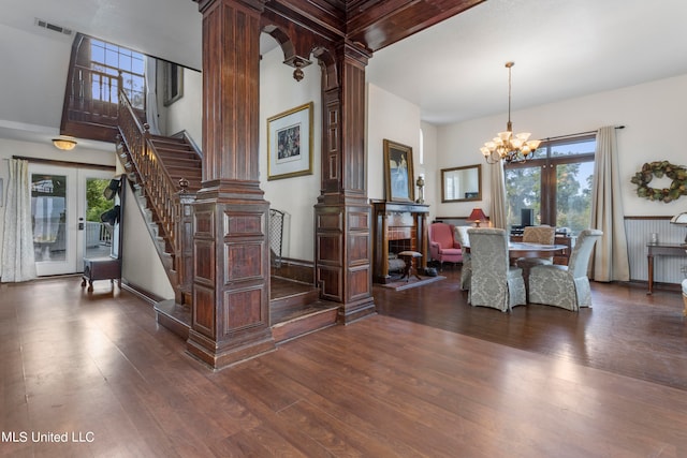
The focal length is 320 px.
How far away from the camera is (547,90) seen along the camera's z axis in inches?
221

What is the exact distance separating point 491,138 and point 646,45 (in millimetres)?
3036

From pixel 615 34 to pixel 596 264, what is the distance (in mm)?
3583

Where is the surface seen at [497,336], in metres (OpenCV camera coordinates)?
(1.41, 0.98, 2.96)

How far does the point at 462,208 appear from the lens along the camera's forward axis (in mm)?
7543

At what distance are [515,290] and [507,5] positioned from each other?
10.3ft

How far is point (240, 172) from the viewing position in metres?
2.57

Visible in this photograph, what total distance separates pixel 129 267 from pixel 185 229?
2809mm

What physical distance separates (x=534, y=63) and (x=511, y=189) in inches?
113

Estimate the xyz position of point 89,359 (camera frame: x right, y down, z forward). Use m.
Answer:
(-1.95, 1.01, 2.48)

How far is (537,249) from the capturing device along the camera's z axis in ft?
12.7

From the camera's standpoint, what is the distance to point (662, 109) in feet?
17.0

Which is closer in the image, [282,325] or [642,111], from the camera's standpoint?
[282,325]

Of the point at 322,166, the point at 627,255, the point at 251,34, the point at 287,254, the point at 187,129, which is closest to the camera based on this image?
the point at 251,34

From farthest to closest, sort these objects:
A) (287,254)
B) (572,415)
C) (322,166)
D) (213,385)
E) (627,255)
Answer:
(627,255) > (287,254) > (322,166) > (213,385) > (572,415)

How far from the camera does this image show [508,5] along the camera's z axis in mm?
3371

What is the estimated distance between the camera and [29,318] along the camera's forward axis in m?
3.57

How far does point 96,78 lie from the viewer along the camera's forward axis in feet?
19.8

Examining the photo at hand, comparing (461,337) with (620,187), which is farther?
(620,187)

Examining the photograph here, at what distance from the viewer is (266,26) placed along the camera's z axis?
2.88 metres

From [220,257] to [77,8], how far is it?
329cm

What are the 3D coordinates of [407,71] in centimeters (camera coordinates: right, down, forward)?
(96, -238, 488)

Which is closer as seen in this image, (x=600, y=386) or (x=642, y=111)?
(x=600, y=386)
